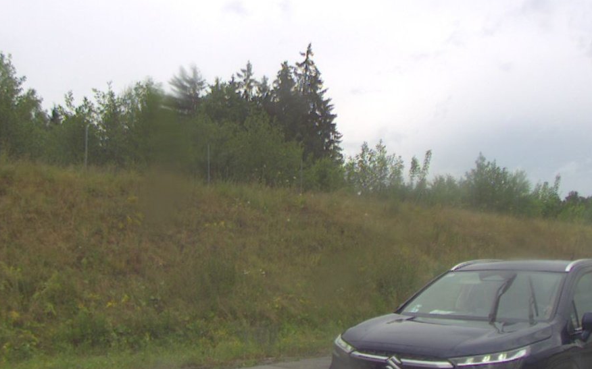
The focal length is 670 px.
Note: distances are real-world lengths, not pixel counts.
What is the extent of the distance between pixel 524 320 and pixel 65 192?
14211 mm

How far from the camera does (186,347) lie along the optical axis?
38.6 ft

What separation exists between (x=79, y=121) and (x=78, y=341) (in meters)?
14.1

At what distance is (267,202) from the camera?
2368 cm

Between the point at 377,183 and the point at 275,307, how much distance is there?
19.7 metres

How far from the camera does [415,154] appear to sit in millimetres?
37852

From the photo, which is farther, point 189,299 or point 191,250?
point 191,250

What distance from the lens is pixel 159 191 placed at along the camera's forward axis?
20.1 meters

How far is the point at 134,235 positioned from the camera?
16.9 m

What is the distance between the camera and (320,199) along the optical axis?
88.2 feet

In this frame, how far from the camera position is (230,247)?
1927 cm

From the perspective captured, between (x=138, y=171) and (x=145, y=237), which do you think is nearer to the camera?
(x=145, y=237)

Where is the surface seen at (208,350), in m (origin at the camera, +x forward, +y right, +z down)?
(11.21, -1.49, 2.73)

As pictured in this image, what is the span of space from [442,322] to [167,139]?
20.5 metres

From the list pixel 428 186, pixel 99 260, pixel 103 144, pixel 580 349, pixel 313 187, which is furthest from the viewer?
pixel 428 186

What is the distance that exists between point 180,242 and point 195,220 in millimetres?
1960

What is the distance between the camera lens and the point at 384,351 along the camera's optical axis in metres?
5.75

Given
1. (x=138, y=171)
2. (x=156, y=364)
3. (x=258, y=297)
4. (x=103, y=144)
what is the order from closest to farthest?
(x=156, y=364) → (x=258, y=297) → (x=138, y=171) → (x=103, y=144)

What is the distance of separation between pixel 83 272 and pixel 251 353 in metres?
5.34

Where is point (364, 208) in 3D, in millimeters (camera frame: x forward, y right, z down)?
(28468, 2729, 965)

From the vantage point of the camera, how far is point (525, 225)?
3970cm

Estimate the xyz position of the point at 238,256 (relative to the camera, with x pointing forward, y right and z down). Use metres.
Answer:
(18.93, -1.63, 1.94)

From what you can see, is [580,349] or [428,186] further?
[428,186]
